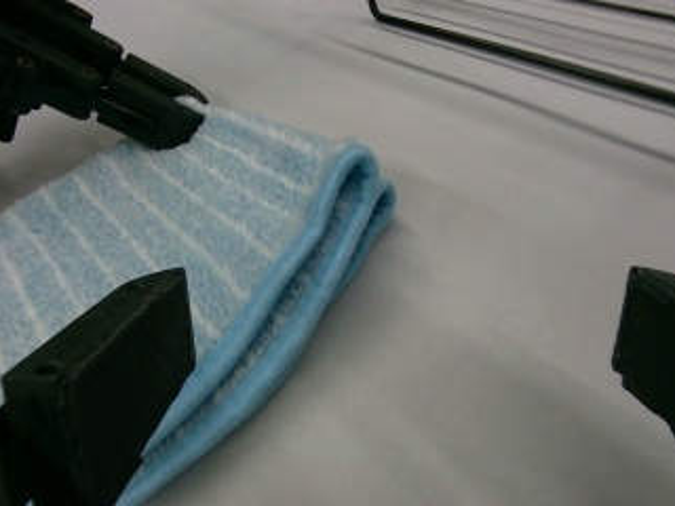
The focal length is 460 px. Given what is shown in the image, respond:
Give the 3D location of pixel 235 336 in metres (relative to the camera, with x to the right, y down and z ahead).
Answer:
(-0.028, 0.023, 0.130)

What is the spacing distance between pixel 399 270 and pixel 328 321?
3.0 centimetres

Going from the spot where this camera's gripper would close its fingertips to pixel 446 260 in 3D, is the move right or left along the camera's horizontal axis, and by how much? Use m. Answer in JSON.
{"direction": "right", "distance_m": 0.023}

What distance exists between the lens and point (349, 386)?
138 millimetres

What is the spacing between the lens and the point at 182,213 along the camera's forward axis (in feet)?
0.58

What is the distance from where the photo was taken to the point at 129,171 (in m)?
0.20

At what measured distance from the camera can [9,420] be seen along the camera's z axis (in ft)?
0.19

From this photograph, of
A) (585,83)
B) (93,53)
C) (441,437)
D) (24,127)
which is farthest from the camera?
(24,127)

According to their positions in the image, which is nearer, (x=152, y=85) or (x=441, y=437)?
(x=441, y=437)

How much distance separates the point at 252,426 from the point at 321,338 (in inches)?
1.33

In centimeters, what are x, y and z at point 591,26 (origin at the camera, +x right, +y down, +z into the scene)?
(11.8, -10.5, 20.5)

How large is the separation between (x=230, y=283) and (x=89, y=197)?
93 millimetres

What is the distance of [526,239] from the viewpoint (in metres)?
0.15

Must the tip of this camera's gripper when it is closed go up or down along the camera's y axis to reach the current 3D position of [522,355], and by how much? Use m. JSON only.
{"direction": "down", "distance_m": 0.023}

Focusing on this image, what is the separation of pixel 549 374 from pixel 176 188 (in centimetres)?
15.1

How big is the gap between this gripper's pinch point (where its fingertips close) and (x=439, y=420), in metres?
0.04

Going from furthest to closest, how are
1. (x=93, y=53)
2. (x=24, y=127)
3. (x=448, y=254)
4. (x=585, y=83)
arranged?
1. (x=24, y=127)
2. (x=93, y=53)
3. (x=585, y=83)
4. (x=448, y=254)

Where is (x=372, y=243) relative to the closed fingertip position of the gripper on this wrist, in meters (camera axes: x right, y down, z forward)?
(-0.002, -0.010, 0.055)

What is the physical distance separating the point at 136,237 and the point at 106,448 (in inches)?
4.86

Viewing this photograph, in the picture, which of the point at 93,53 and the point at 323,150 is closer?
the point at 323,150

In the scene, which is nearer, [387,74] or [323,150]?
[323,150]

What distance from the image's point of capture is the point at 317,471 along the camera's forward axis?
12.7cm

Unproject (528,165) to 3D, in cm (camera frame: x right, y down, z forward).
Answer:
(7.2, -3.3, 16.8)

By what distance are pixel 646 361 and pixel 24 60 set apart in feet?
0.70

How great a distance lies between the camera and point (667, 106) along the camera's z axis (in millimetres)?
167

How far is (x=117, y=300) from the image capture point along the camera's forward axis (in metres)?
0.08

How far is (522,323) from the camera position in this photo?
0.13 m
